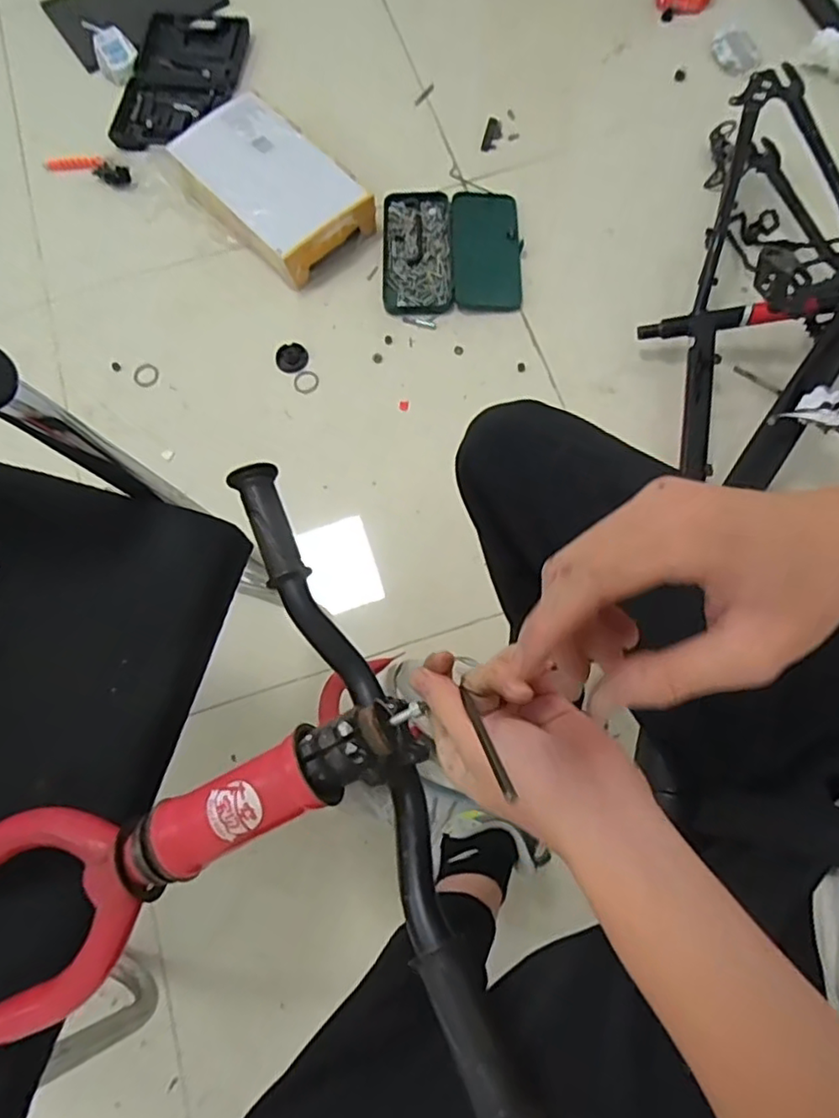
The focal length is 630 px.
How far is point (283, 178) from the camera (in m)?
1.062
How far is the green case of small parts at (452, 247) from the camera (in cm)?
112.2
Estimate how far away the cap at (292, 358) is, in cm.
108.3
